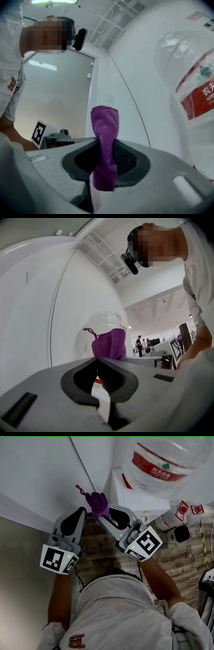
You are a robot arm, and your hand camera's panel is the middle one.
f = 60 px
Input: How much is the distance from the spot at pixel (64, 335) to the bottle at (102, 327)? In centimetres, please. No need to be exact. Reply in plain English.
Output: The segment joining the spot at pixel (64, 335) and the bottle at (102, 327) has a length of 27 centimetres.
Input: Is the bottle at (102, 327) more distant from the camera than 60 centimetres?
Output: nope
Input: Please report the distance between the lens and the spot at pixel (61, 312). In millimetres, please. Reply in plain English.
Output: Seen from the camera, the spot at pixel (61, 312) lies at a depth of 375 millimetres.
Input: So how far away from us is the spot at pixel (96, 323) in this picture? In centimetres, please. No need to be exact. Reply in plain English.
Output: The camera is separated from the spot at pixel (96, 323) by 41 centimetres.
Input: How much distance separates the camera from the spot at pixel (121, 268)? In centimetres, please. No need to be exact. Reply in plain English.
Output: The depth of the spot at pixel (121, 268) is 176 centimetres.
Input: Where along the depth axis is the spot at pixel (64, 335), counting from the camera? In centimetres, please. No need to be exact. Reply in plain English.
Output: The spot at pixel (64, 335) is at a depth of 36 centimetres.
